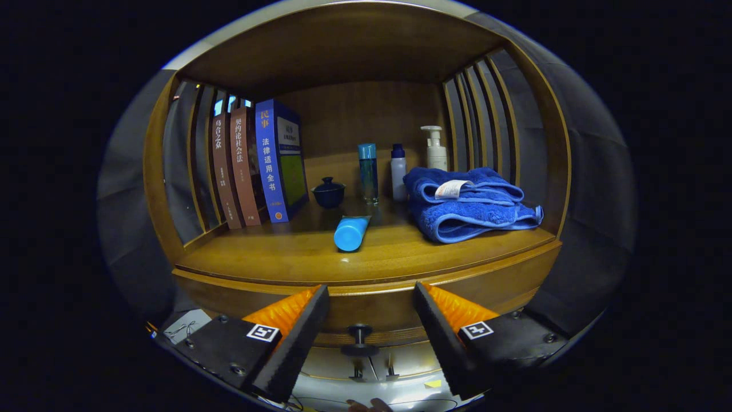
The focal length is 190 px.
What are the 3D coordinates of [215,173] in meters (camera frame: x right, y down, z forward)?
(-0.291, -0.087, 0.254)

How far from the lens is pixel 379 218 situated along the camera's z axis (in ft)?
0.988

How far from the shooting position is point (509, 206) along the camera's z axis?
0.657 feet

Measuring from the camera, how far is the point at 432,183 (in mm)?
210

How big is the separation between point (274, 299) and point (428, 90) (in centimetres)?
58.7

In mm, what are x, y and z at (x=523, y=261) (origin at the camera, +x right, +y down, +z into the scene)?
(153, 55, 135)

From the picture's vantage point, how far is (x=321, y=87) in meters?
0.372

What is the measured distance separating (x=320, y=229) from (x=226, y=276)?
159mm

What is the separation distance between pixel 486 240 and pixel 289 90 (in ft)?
1.850

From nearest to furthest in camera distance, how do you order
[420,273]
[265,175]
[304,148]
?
[420,273]
[265,175]
[304,148]

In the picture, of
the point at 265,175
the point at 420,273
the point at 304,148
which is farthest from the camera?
the point at 304,148

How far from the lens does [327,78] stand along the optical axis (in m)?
0.339

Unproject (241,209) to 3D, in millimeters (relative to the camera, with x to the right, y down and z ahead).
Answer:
(-245, -8, 296)

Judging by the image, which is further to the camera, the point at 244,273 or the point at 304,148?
the point at 304,148

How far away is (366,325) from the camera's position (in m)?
0.140

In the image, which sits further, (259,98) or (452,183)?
(259,98)

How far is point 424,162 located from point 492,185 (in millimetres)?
274

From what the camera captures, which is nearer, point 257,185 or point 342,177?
point 257,185

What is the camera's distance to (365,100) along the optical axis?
1.309 ft

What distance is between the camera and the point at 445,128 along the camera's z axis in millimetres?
426

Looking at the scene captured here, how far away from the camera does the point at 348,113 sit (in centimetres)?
41.0

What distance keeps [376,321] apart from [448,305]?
0.073 m

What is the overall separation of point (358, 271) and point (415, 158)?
39.8 cm
